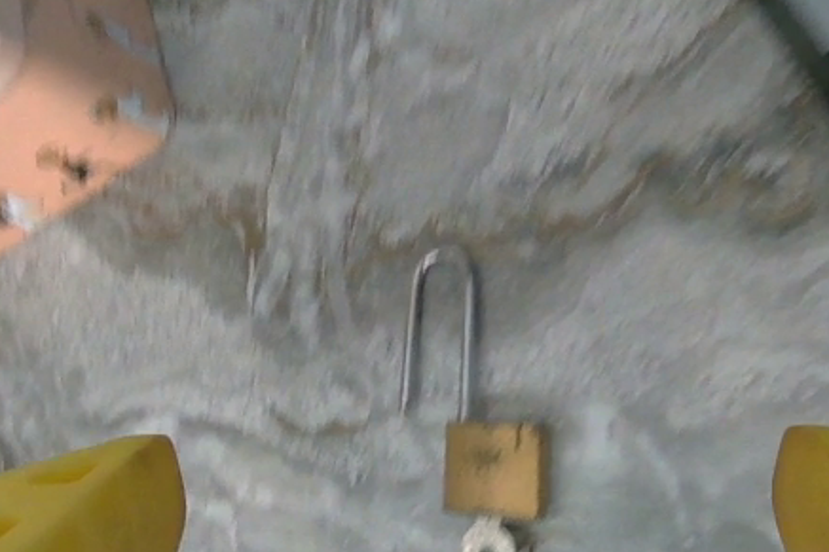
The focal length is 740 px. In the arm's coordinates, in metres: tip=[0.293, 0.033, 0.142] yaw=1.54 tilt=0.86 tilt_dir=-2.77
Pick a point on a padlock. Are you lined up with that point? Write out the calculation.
Padlock: pixel (496, 461)
Going straight down, the gripper lands at: (667, 446)
Gap right in the picture ≈ -0.046 m
Gap up in the picture ≈ -0.004 m
Picture right, in the arm's axes = (cos(yaw), sin(yaw)) = (cos(1.54), sin(1.54)) = (0.031, 1.000)
Picture up, in the arm's axes = (-sin(yaw), cos(yaw)) = (-1.000, 0.031)
Move = gap right · picture right + gap up · picture up = -0.046 · (0.031, 1.000) + (-0.004) · (-1.000, 0.031) = (0.003, -0.046) m
Target = tip + move = (0.293, 0.033) + (0.003, -0.046) = (0.296, -0.013) m
Length of the move = √(0.003² + (-0.046)²) = 0.046 m
Lined up (within 0.02 m)? 0.046 ≥ 0.02, so no
